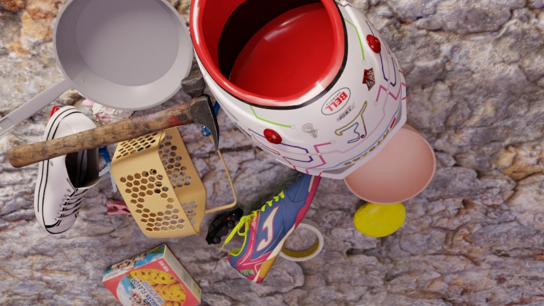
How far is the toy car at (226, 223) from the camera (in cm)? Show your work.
Endpoints: (239, 207), (207, 243)
Real span ≈ 8.9 cm
Span in the image = √((239 - 207)² + (243 - 207)²) = 48 px
Focal length ≈ 590 px
Depth = focal length × real span / span in the image = 590 × 8.9 / 48 = 109.4 cm
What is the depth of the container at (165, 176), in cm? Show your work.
Endpoints: (125, 140), (198, 234)
Real span ≈ 19.7 cm
Span in the image = √((198 - 125)² + (234 - 140)²) = 119 px
Depth = focal length × real span / span in the image = 590 × 19.7 / 119 = 97.7 cm
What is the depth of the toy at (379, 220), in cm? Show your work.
Endpoints: (353, 218), (405, 218)
Real span ≈ 9.4 cm
Span in the image = 405 - 353 = 52 px
Depth = focal length × real span / span in the image = 590 × 9.4 / 52 = 106.7 cm
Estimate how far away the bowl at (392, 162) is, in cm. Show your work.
Endpoints: (361, 199), (426, 140)
Real span ≈ 14.5 cm
Span in the image = √((426 - 361)² + (199 - 140)²) = 88 px
Depth = focal length × real span / span in the image = 590 × 14.5 / 88 = 97.2 cm
